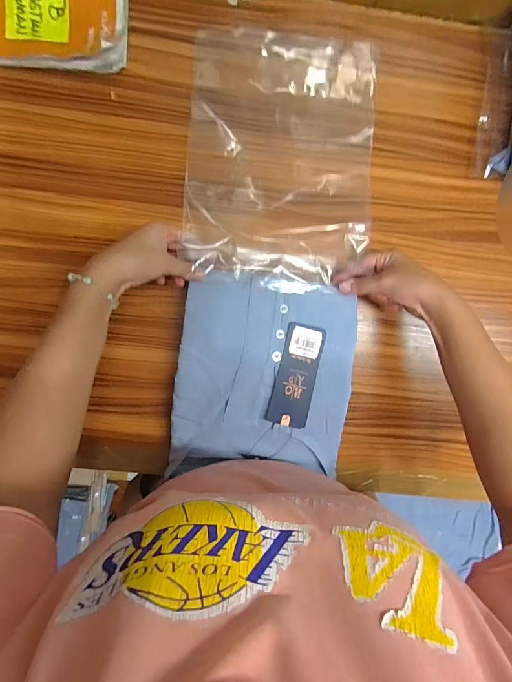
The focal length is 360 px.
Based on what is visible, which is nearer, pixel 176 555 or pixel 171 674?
pixel 171 674

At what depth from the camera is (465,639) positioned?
0.187 m

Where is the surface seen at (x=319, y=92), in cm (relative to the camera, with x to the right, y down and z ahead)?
(7.8, -30.7, 44.9)

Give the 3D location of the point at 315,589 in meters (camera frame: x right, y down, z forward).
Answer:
(0.033, 0.137, 0.200)

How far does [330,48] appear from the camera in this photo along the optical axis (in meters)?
0.444

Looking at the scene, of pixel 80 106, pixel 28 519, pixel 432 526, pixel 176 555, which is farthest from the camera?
pixel 432 526

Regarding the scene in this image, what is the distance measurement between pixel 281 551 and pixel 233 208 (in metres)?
0.363

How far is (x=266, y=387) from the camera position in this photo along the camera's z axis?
1.404ft

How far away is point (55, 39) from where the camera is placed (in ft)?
1.401

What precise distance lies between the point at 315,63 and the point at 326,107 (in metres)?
0.052

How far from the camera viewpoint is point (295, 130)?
1.486 ft

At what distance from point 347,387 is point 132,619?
32.0 cm

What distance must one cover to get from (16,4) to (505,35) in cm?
58.5

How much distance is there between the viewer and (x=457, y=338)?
1.214 feet

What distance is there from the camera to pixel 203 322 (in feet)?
1.381

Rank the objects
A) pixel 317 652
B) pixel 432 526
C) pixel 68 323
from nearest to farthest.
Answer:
pixel 317 652, pixel 68 323, pixel 432 526

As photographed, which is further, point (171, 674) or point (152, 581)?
point (152, 581)

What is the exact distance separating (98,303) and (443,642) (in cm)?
34.3

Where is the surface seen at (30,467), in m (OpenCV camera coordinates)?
(-0.179, 0.101, 0.289)

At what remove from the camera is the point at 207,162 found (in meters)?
0.432

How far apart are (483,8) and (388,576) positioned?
2.090 feet

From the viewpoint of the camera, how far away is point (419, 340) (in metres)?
0.482
